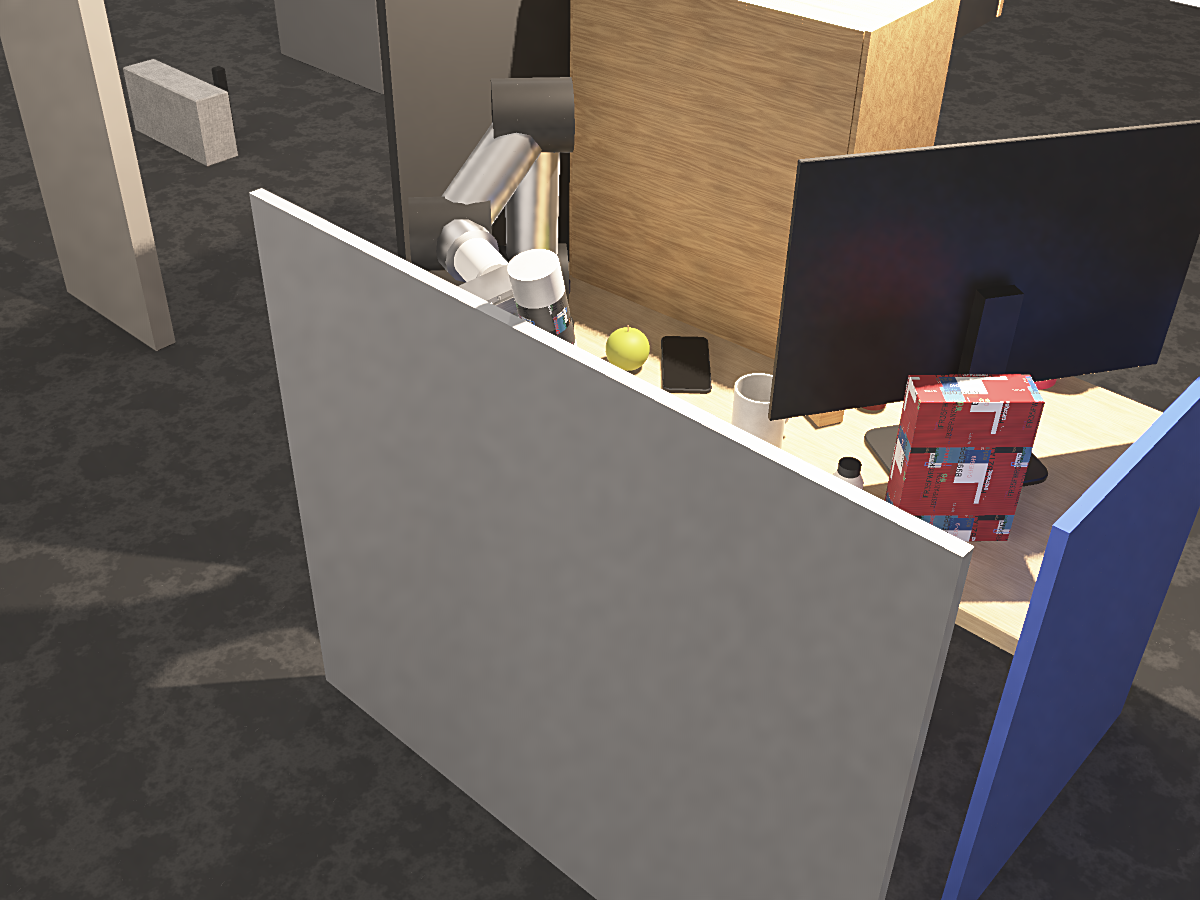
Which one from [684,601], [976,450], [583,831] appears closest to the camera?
[684,601]

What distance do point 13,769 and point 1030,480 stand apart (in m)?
1.665

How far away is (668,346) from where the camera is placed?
202.7 centimetres

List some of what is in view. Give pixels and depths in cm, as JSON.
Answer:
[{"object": "monitor", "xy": [982, 265], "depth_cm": 161.8}]

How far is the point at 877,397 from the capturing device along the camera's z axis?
170.1 cm

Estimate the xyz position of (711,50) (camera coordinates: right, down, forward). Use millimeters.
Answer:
(160, -573, 1823)

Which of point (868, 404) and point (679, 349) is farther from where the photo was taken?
point (679, 349)

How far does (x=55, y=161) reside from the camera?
3.039 metres

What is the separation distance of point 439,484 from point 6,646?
43.57 inches

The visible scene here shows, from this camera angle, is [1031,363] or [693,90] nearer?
[1031,363]

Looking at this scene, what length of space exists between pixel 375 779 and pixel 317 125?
2798mm

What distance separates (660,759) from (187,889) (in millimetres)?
803

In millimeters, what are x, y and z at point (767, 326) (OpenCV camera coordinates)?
(263, -194, 1994)

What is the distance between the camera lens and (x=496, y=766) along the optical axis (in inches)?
76.70

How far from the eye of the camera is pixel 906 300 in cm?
161.8

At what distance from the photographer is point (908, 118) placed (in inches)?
73.17

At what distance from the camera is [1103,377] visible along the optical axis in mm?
3106

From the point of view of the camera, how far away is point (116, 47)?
15.939ft
